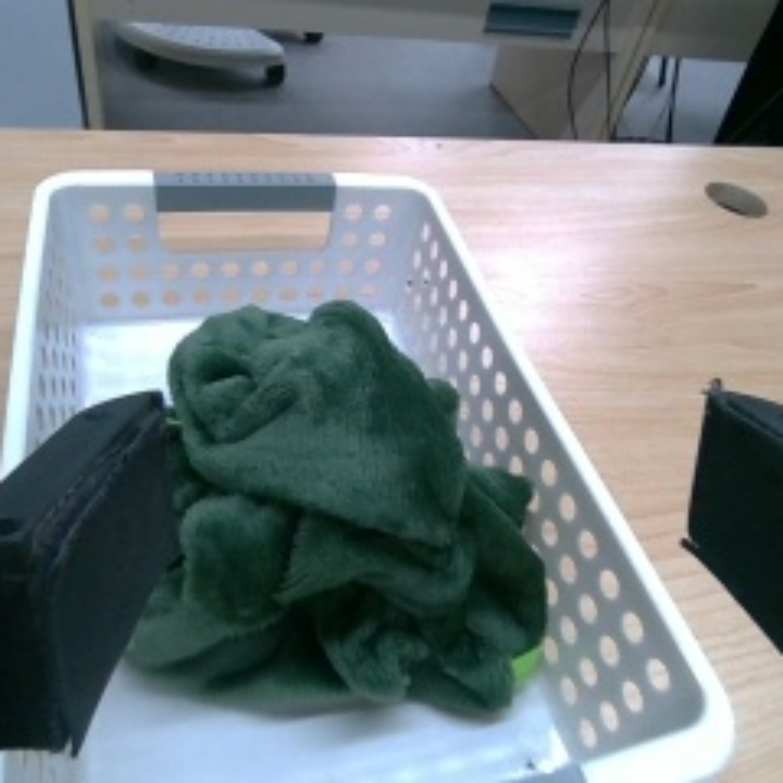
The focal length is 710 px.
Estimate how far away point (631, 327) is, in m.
0.405
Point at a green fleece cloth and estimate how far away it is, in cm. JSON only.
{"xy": [305, 448], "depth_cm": 19.9}
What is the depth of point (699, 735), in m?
0.169
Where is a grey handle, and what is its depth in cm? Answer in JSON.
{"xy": [194, 190], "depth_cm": 30.3}
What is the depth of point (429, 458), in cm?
20.1
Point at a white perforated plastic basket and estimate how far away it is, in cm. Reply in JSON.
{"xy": [621, 716], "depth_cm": 20.7}
